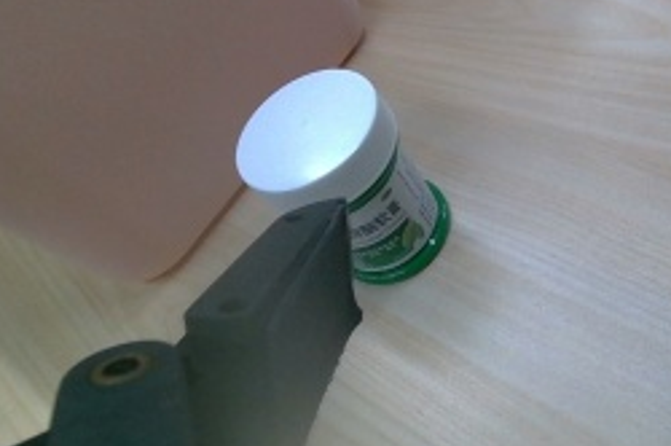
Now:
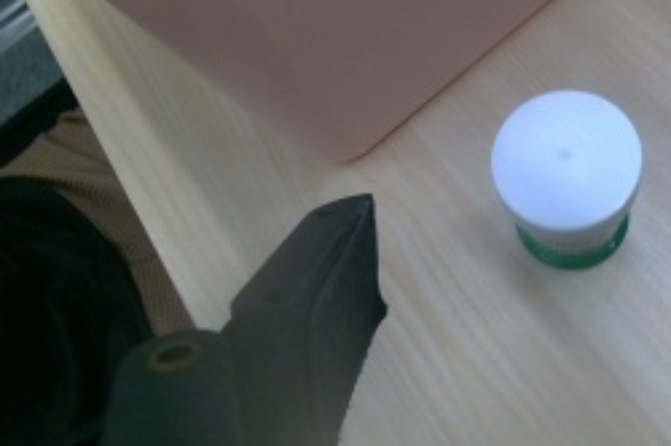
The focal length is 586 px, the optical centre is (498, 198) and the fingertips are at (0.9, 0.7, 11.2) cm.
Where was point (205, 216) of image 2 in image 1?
[17, 392]
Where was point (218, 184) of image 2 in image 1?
[34, 353]
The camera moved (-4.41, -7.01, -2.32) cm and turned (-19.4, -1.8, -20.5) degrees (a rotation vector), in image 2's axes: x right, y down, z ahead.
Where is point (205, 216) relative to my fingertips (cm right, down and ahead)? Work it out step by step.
Match in image 1: (17, 392)
Lens distortion: small
With the camera's turn undone = (17, 392) rotated by (19.4, 1.8, 20.5) degrees = (47, 19)
Shift in y = 19 − 216 = -197 px
Pixels from centre = 19 − 198 = -179 px
Depth = (focal length × move down − pixels from centre × move ahead) / shift = (586 × (-7.01) − (-179) × (-2.32)) / (-197) = (-4107.86 − 415.28) / (-197) = -4523.14 / (-197) = 23.0 cm
Right of the camera = (x − centre x) × depth / focal length = (205 − 498) × 23.0 / 586 = -11.5 cm
Down from the camera = (y − centre y) × depth / focal length = (216 − 198) × 23.0 / 586 = 0.7 cm
Offset = (right, down, depth) − fingertips = (-11.5, 0.7, 23.0) − (0.9, 0.7, 11.2) = (-12.4, 0.0, 11.8) cm
If I closed now, would that point be between the fingertips? no
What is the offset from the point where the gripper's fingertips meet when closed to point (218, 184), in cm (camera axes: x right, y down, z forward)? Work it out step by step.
Match in image 1: (34, 353)
Lens distortion: small
With the camera's turn undone = (34, 353) rotated by (19.4, 1.8, 20.5) degrees = (67, -13)
Shift in y = -13 − 184 = -197 px
Pixels from centre = -13 − 198 = -211 px
Depth = (focal length × move down − pixels from centre × move ahead) / shift = (586 × (-7.01) − (-211) × (-2.32)) / (-197) = (-4107.86 − 489.52) / (-197) = -4597.38 / (-197) = 23.3 cm
Right of the camera = (x − centre x) × depth / focal length = (218 − 498) × 23.3 / 586 = -11.1 cm
Down from the camera = (y − centre y) × depth / focal length = (184 − 198) × 23.3 / 586 = -0.6 cm
Offset = (right, down, depth) − fingertips = (-11.1, -0.6, 23.3) − (0.9, 0.7, 11.2) = (-12.0, -1.3, 12.1) cm
If I closed now, would that point be between the fingertips? no
